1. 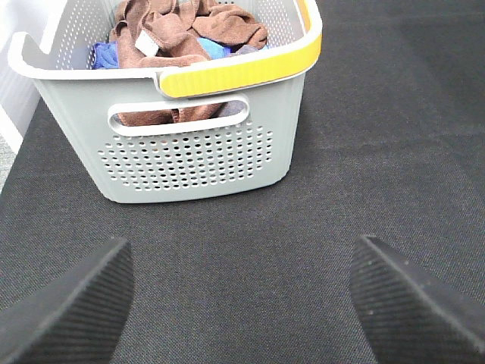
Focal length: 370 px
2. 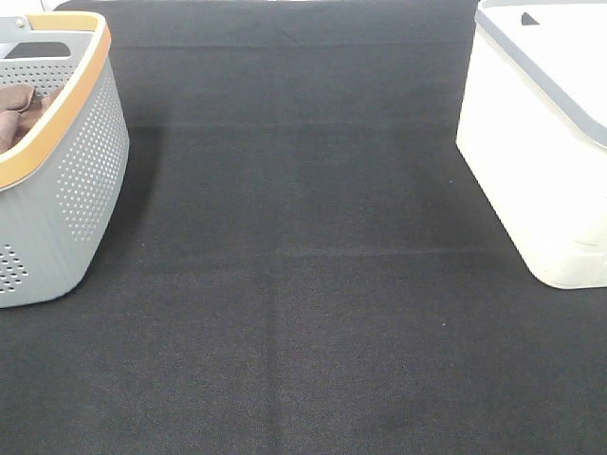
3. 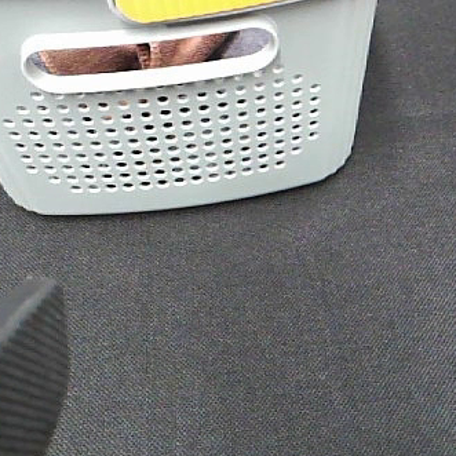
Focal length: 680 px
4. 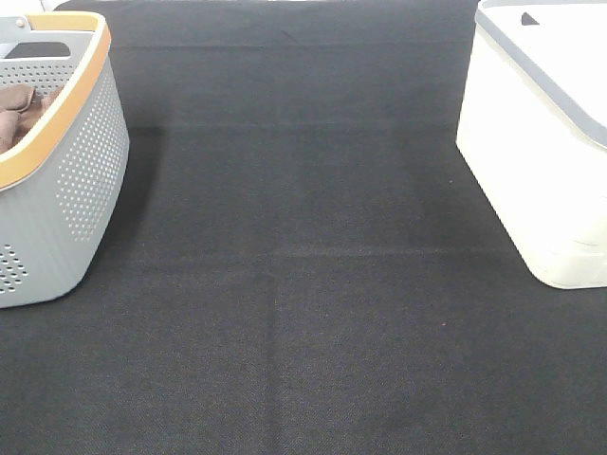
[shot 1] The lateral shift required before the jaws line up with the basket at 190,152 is 46 millimetres left.
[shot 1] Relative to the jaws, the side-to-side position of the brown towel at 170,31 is 88 millimetres left.
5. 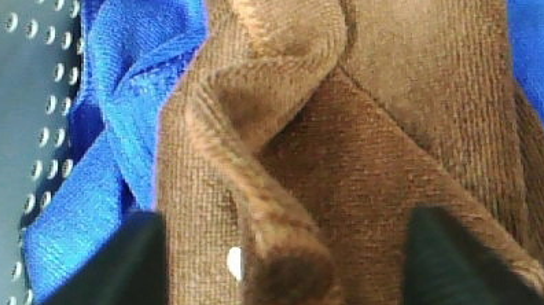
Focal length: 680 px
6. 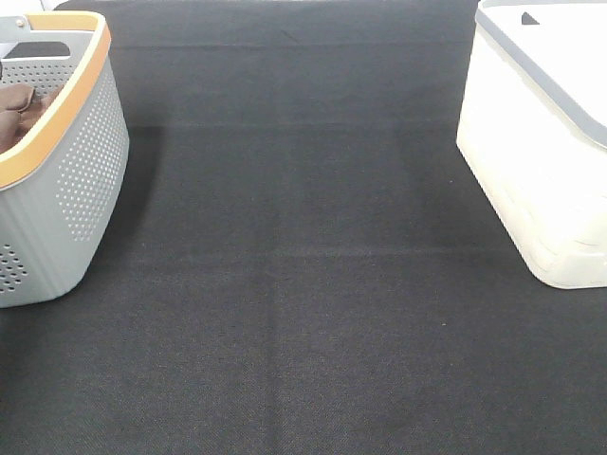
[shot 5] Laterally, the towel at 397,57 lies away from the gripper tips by 32 millimetres right.
